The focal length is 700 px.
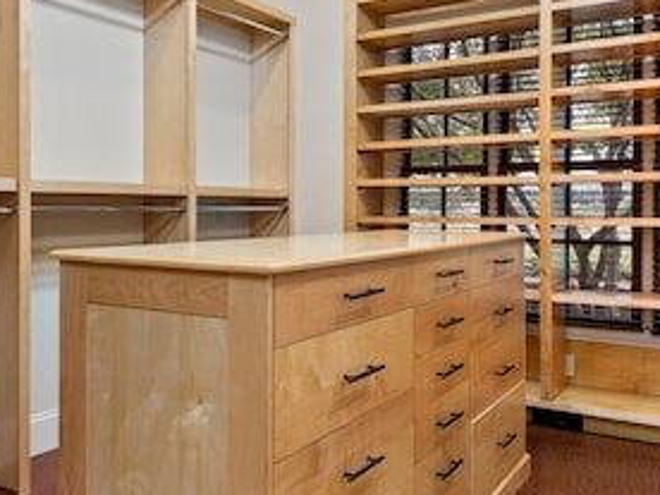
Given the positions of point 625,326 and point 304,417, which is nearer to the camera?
point 304,417

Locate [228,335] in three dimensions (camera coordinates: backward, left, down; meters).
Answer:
(-1.35, 0.20, 0.17)

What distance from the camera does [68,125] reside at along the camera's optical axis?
10.3 ft

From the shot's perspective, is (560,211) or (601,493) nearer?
(601,493)

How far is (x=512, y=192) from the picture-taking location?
156 inches

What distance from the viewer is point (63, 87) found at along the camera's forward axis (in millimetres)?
3122

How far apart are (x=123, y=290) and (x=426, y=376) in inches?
35.6

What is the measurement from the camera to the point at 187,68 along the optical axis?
3.39 metres

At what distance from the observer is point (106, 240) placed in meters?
3.38

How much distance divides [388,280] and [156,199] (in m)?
2.07

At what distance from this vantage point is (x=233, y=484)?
1353 millimetres

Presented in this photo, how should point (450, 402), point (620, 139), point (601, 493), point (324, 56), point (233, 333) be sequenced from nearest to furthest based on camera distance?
point (233, 333), point (450, 402), point (601, 493), point (620, 139), point (324, 56)

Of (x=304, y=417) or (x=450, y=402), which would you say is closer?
(x=304, y=417)

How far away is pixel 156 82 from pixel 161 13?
1.16ft

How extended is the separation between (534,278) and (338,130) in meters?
1.39

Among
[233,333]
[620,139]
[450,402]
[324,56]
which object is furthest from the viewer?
[324,56]

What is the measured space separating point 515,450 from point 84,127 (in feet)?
7.78

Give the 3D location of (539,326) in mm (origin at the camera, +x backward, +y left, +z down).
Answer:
(-3832, -1099, 416)

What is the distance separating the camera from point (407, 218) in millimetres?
4112

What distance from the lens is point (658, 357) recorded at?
3.67m

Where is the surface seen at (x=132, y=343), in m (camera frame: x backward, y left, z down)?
(-1.48, 0.43, 0.21)

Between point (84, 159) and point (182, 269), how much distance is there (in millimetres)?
2117

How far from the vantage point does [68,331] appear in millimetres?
1570
